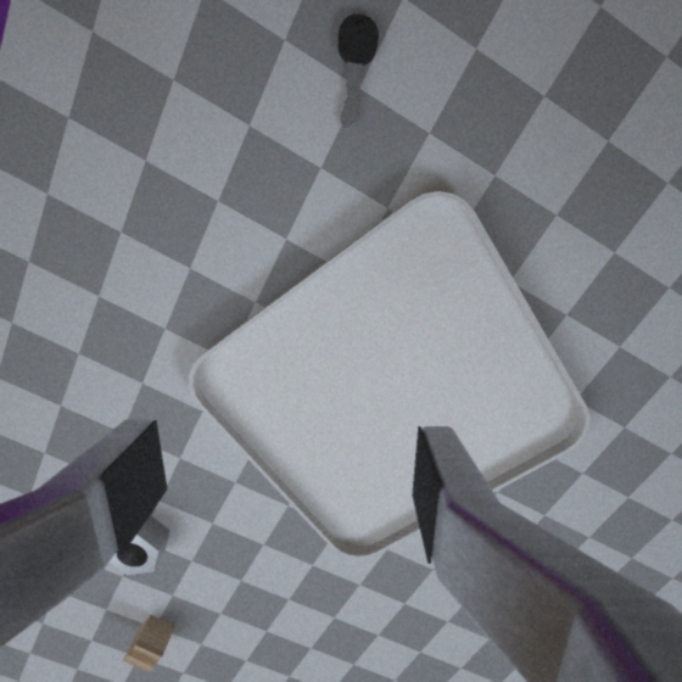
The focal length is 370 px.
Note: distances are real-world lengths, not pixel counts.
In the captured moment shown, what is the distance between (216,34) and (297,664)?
423 millimetres

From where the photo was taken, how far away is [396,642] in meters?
0.289

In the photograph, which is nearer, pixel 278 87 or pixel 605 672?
pixel 605 672

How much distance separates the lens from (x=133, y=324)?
20.9 cm

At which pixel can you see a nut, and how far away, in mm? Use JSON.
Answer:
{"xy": [137, 557], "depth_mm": 250}

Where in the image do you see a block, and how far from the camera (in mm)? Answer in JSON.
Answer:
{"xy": [149, 643], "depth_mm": 266}

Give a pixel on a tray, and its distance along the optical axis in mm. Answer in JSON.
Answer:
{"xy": [391, 373], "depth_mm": 214}

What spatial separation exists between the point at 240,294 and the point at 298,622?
0.845 feet

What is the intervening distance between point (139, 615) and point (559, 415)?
0.337 m

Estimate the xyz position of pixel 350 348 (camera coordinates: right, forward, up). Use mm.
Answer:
(5, 209, -5)

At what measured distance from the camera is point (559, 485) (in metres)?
0.241

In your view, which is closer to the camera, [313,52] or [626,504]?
[313,52]

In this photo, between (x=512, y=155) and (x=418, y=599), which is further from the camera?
(x=418, y=599)

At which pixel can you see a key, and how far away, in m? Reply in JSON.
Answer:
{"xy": [356, 56], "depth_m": 0.165}

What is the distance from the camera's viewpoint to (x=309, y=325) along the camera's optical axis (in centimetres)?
20.5

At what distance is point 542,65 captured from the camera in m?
0.169

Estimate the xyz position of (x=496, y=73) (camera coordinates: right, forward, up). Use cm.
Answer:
(7.2, 17.0, 12.4)

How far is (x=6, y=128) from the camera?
0.585 ft

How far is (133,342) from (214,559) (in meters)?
0.167

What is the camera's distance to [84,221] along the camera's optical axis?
0.628 ft

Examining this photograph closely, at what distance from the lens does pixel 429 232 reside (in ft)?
0.620
